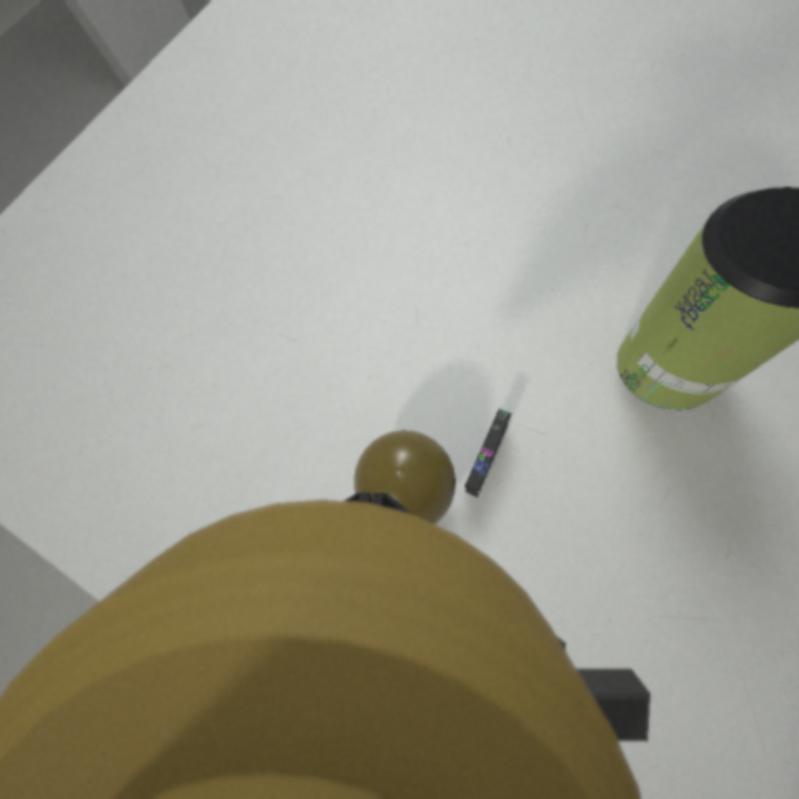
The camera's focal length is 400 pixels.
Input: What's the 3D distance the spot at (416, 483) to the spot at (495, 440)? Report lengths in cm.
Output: 6.5 centimetres
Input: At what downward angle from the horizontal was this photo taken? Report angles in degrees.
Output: 66°
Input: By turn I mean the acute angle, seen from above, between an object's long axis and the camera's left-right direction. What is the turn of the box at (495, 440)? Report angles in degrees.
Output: 63°
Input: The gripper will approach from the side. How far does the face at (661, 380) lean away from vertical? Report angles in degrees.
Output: 0°
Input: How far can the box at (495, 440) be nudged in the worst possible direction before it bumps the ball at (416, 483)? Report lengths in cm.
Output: 0.5 centimetres
